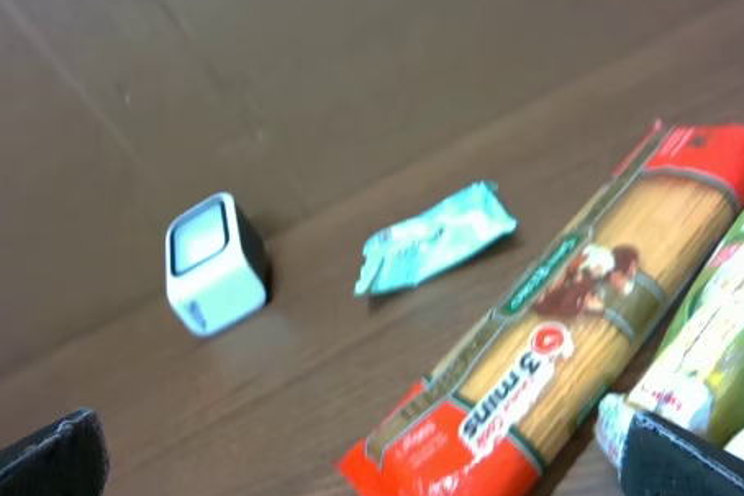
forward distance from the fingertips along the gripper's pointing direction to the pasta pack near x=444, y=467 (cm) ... 10.4
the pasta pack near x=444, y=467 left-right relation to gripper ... right
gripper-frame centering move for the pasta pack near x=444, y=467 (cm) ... right by 3.7 / down by 11.9
